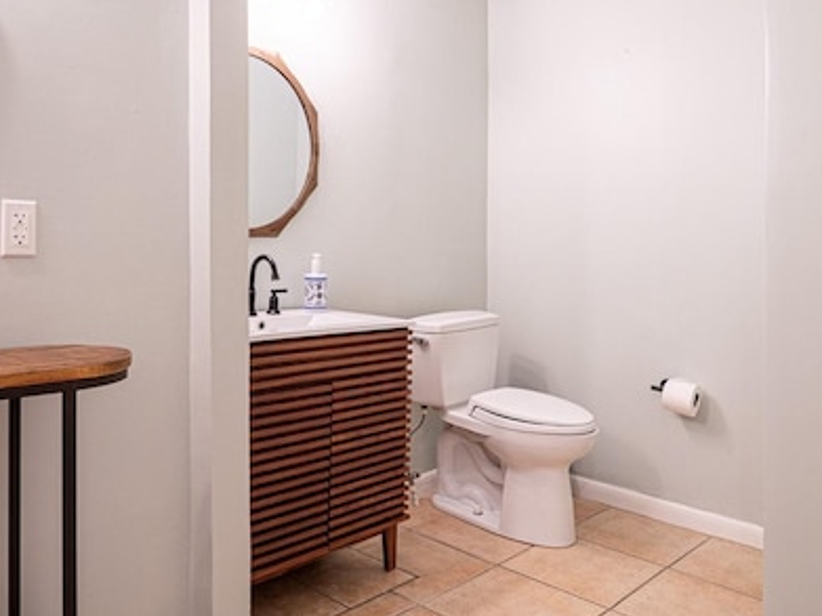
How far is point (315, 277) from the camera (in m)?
2.771
